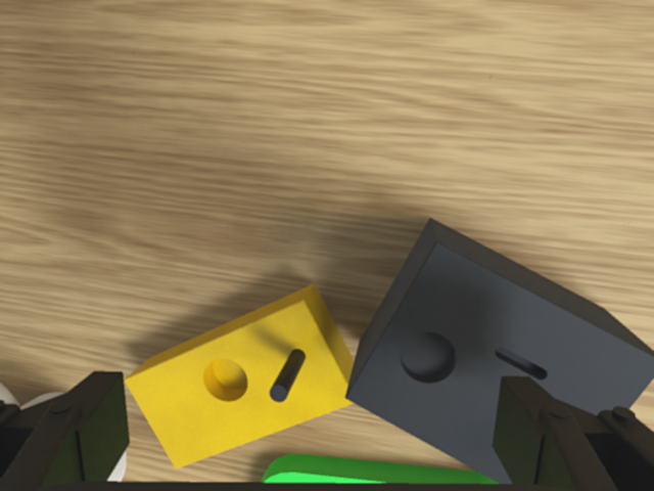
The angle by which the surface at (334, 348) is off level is 89 degrees.
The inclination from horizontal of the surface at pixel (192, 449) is 0 degrees.
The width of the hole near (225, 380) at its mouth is 2.1cm.
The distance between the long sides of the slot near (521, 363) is 0.4cm.
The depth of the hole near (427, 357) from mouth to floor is 0.5cm.
